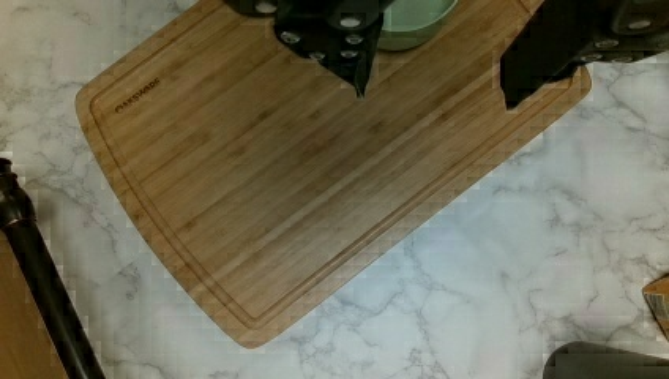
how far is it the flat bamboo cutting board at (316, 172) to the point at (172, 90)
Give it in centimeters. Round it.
About 16 centimeters, straight-line.
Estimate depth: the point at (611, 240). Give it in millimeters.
The camera is 446 millimeters from the point at (611, 240).
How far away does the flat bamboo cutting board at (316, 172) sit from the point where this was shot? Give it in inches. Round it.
That's 18 inches.
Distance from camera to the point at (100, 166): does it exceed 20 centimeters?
yes
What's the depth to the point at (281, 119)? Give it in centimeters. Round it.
That's 46 centimeters.
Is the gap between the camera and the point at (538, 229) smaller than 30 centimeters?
no
